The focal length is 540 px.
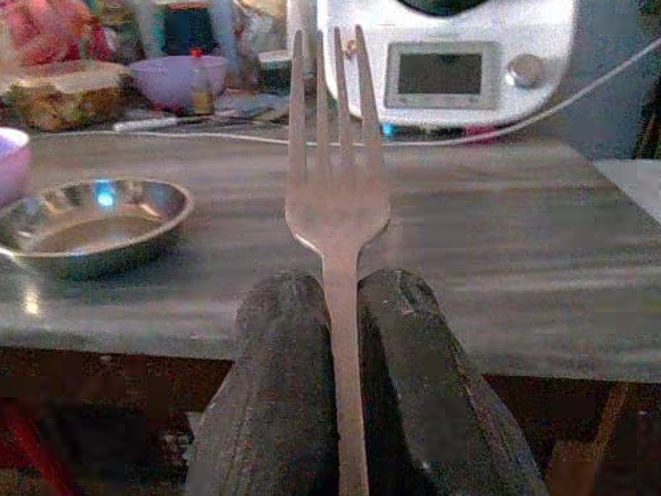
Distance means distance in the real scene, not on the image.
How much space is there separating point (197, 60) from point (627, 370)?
0.61 meters

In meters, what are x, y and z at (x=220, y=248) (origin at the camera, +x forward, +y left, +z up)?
(0.375, 0.078, 0.000)

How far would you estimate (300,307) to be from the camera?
79 millimetres

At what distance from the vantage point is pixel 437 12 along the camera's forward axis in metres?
0.64

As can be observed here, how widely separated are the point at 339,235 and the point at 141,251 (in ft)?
0.86

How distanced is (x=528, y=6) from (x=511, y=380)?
1.632ft

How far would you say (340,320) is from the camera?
0.296 feet

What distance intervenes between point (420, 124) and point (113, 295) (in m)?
0.40

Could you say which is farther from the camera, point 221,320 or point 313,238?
point 221,320

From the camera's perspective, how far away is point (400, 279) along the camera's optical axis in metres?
0.09

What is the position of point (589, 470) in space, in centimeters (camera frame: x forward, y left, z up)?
(33.4, -15.8, -13.6)

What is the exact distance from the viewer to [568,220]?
1.367 ft

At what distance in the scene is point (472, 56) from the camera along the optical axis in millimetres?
612

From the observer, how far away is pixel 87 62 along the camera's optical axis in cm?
74.0

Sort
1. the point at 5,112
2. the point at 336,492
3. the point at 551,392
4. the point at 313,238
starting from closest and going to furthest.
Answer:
the point at 336,492
the point at 313,238
the point at 551,392
the point at 5,112

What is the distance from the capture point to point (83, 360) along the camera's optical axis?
1.004 ft

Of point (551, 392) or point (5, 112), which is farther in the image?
point (5, 112)

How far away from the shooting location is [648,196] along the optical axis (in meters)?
0.48

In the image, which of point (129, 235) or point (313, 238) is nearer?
point (313, 238)

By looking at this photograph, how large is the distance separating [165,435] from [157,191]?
28.10 inches

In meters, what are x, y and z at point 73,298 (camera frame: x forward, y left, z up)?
(0.321, 0.160, -0.031)

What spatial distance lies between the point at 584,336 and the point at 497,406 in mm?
246

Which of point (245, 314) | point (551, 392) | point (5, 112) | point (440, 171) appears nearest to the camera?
point (245, 314)
